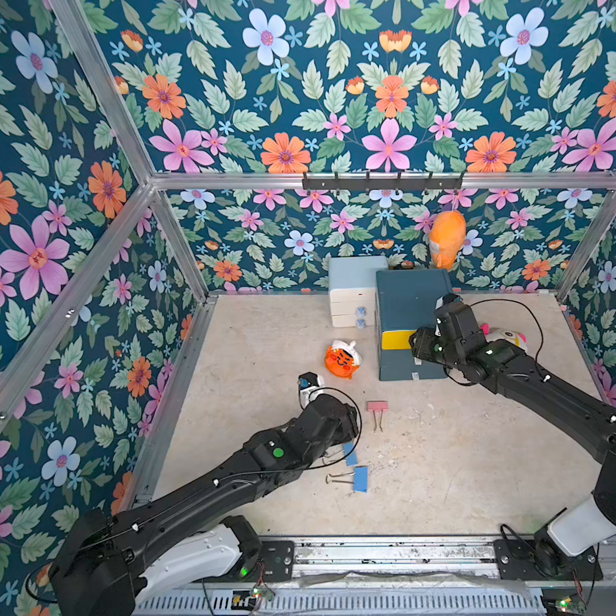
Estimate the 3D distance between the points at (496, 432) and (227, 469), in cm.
66.2
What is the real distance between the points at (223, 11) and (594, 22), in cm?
70.1
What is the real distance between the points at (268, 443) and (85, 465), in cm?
48.3
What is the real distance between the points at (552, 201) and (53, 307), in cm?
116.7
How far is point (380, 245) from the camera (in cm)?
113.6
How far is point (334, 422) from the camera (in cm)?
60.2
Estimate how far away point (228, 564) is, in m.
0.623
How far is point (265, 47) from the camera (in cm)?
74.3
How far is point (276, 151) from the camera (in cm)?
90.6
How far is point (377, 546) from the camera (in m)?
0.777
